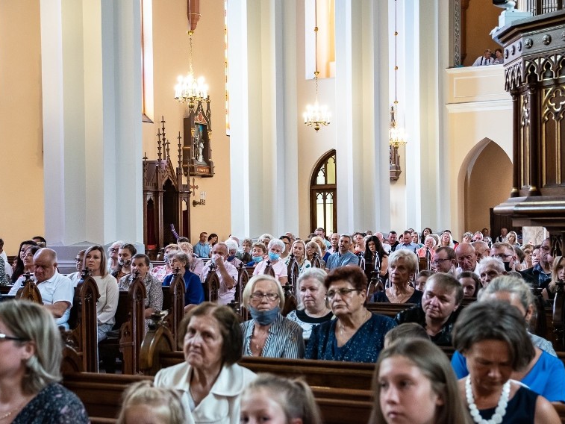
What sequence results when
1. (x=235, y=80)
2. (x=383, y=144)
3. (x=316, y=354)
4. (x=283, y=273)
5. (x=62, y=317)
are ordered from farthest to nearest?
1. (x=383, y=144)
2. (x=235, y=80)
3. (x=283, y=273)
4. (x=62, y=317)
5. (x=316, y=354)

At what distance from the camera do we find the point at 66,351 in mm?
4039

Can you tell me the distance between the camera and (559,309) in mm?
6379

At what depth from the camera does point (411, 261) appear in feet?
21.6

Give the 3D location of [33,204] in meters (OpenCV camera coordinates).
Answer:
(-4.55, -0.14, 15.31)

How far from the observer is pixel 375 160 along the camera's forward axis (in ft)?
56.1

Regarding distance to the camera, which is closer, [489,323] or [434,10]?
[489,323]

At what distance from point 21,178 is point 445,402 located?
1368 centimetres

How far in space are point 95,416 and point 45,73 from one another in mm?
6657

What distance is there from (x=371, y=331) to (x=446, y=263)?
10.2 ft

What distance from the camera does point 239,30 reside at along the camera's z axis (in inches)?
543

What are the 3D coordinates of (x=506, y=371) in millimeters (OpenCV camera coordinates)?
(787, 560, 2961)

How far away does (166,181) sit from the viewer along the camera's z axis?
18.0m

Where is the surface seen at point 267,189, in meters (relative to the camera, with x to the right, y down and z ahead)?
(-0.25, -0.37, 14.15)

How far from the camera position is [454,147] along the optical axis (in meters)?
23.1

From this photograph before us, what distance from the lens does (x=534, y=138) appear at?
7.22 meters

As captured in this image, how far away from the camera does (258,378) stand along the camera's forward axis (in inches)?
102

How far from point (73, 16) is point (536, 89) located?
550 cm

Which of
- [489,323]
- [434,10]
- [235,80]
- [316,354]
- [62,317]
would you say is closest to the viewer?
[489,323]

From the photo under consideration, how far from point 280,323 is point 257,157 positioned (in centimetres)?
906

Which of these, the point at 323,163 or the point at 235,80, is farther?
the point at 323,163

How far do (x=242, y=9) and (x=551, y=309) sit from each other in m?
8.47

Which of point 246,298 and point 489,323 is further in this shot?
point 246,298
